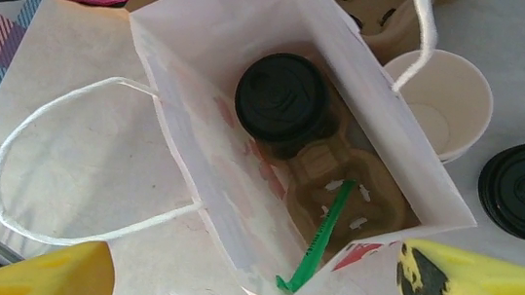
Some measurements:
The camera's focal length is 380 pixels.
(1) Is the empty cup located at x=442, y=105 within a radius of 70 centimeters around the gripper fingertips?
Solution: Yep
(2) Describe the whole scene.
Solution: A white bag with rope-like handles stands open on a light surface, with a black-lidded cup in a brown cardboard carrier and a green stick inside. To its right are an open white cup, black lids and part of another cardboard carrier. Yellow gripper fingers show at the bottom corners.
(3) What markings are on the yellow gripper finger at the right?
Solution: Dark, irregular black patches
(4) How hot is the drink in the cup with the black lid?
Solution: Can't tell from a photo.
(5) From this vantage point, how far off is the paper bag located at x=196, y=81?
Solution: 33.6 centimeters
